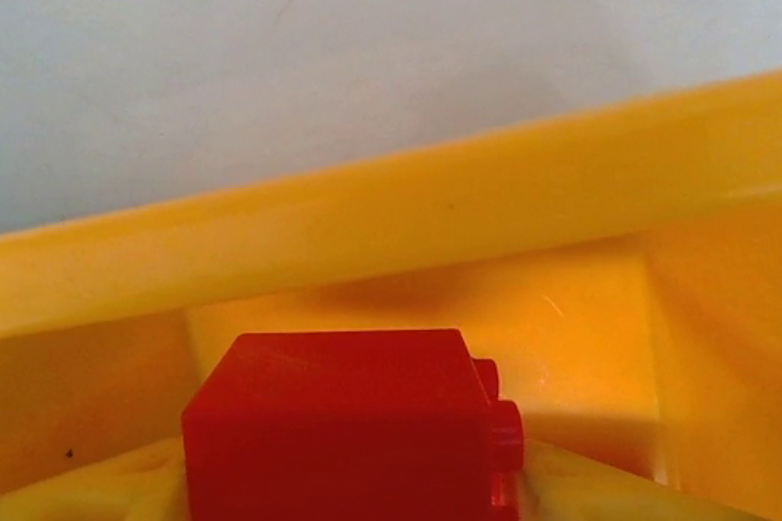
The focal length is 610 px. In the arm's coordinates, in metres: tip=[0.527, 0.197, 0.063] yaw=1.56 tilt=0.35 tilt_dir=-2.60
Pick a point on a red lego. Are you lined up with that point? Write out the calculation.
Red lego: pixel (341, 466)
Going straight down, the gripper lands at: (362, 466)
Offset right in the picture ~ 0.001 m
Offset up in the picture ~ 0.010 m
Picture right, in the arm's axes = (cos(yaw), sin(yaw)) = (cos(1.56), sin(1.56)) = (0.011, 1.000)
Picture up, in the arm's axes = (-sin(yaw), cos(yaw)) = (-1.000, 0.011)
Move = offset right * picture right + offset up * picture up = 0.001 * (0.011, 1.000) + 0.010 * (-1.000, 0.011) = (-0.010, 0.001) m
Goal = tip + move = (0.527, 0.197) + (-0.010, 0.001) = (0.517, 0.198) m
Length of the move = sqrt((-0.010)**2 + 0.001**2) = 0.010 m
Lined up (within 0.02 m)? 0.010 < 0.02, so yes
